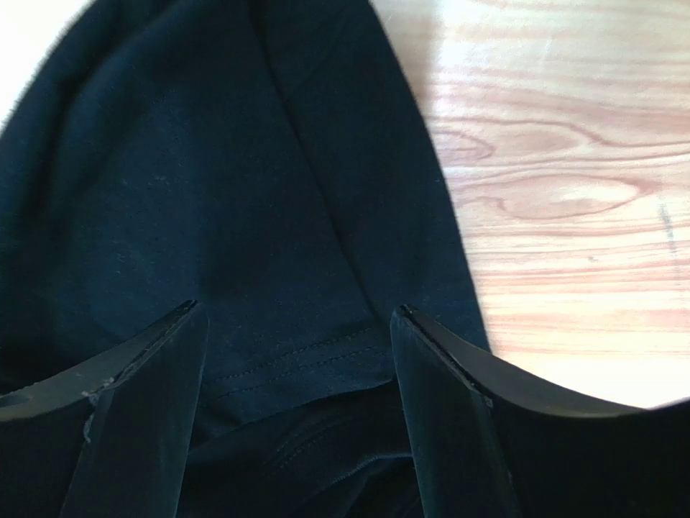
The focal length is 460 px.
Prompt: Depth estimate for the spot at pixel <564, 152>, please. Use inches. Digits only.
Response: 5.8

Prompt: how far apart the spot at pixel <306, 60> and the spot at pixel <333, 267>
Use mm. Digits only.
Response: 65

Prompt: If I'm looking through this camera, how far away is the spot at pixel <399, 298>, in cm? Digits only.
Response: 16.5

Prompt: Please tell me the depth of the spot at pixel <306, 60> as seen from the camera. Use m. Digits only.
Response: 0.124

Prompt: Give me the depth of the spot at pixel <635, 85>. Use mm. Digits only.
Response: 139

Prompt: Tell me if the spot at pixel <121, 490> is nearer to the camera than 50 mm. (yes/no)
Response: no

